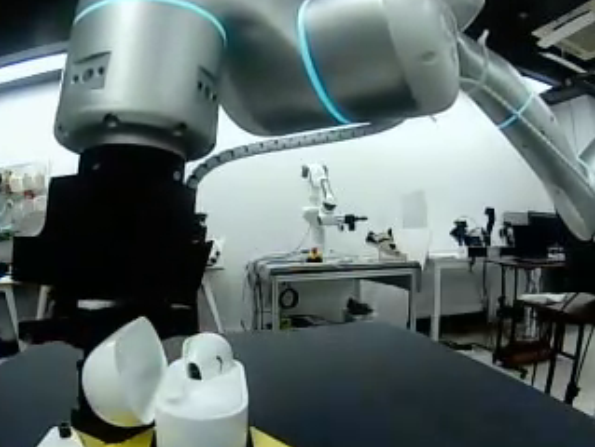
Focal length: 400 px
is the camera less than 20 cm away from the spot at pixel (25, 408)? No
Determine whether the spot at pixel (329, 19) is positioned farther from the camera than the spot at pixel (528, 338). No
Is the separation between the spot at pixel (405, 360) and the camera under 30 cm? No
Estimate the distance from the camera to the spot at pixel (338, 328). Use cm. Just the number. 70.7
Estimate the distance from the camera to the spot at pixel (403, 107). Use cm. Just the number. 24.5
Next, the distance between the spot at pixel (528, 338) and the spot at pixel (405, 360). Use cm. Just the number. 295.6
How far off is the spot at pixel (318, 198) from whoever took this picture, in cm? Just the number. 282.5
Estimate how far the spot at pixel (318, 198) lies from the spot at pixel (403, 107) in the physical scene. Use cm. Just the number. 258.3
